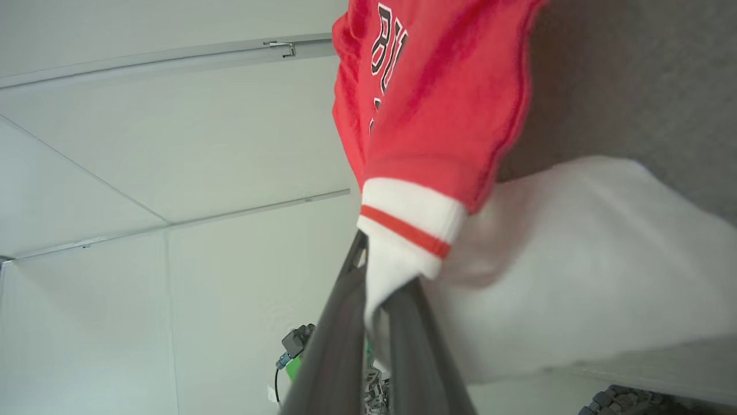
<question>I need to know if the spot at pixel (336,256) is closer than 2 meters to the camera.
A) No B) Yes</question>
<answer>B) Yes</answer>
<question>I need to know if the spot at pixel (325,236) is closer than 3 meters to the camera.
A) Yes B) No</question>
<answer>A) Yes</answer>
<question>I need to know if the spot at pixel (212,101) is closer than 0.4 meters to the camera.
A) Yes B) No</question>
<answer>B) No</answer>
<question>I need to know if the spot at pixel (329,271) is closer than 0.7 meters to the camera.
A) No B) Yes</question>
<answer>A) No</answer>
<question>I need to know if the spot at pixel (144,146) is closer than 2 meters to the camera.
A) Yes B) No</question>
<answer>A) Yes</answer>
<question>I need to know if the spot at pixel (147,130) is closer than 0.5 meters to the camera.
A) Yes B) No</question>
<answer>B) No</answer>
